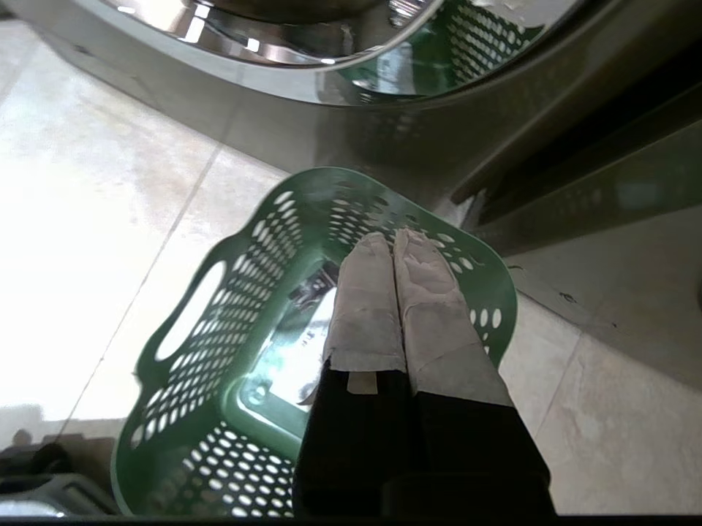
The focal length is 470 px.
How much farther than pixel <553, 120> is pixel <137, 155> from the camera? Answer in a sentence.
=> The difference in camera distance, pixel <137, 155> minus pixel <553, 120>, is 15.8 inches.
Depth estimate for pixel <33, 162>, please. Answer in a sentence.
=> The photo places pixel <33, 162> at a depth of 29.5 inches.
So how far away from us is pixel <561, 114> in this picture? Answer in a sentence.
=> The camera sees pixel <561, 114> at a depth of 13.9 inches.
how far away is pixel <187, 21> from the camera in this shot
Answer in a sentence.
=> Measured from the camera, pixel <187, 21> is 17.0 inches away.
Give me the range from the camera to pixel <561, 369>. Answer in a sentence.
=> The z-distance from the camera to pixel <561, 369> is 31.7 inches.
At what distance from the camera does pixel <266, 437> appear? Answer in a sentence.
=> From the lens, pixel <266, 437> is about 27.9 inches away.
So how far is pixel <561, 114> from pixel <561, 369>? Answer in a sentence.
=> The segment joining pixel <561, 114> and pixel <561, 369> has a length of 22.7 inches.
